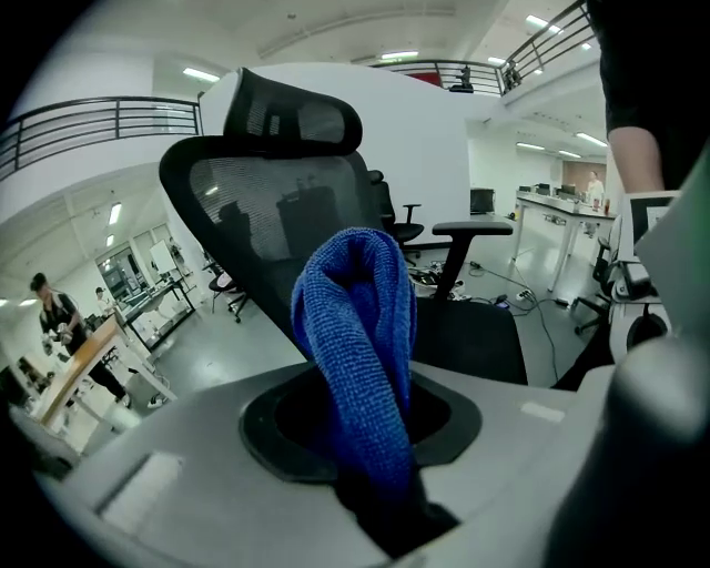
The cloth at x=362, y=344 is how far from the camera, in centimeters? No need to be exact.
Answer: 7 cm.
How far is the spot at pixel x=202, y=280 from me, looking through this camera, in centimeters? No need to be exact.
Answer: 211 cm.
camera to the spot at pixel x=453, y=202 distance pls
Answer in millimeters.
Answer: 1904 mm.
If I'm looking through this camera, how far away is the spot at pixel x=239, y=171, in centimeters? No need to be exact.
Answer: 19 cm.
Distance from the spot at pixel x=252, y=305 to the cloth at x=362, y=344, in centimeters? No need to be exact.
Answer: 219 cm.
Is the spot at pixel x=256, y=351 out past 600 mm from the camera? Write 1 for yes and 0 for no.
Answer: 1
